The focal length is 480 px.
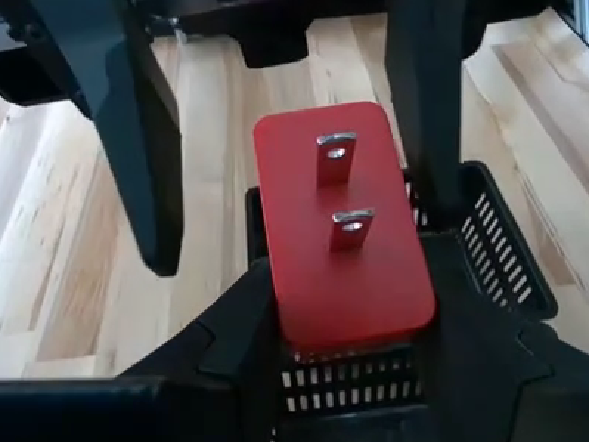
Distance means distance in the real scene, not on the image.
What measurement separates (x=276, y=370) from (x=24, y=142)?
1.472 feet

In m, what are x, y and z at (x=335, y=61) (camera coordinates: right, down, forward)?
(0.044, -0.169, 0.500)

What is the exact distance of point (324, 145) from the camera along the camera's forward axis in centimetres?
8.7

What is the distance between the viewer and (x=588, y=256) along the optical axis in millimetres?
327

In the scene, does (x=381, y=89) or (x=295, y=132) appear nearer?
(x=295, y=132)

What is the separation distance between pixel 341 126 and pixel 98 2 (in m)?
0.064

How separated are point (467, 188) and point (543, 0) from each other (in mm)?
188

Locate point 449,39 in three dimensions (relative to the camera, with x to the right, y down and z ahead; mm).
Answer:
(36, -42, 110)

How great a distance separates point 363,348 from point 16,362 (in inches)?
11.58

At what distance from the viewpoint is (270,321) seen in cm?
8.4

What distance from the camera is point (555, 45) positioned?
0.494 m

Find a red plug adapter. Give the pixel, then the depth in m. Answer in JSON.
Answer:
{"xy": [341, 234], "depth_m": 0.088}

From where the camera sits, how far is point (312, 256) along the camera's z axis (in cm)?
9.5

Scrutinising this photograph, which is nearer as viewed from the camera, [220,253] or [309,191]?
[309,191]

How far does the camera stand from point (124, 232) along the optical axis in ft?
1.217

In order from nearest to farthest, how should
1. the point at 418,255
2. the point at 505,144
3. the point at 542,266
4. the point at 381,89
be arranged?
the point at 418,255 < the point at 542,266 < the point at 505,144 < the point at 381,89

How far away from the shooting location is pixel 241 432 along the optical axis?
6.7 centimetres

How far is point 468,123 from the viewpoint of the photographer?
42.4 cm
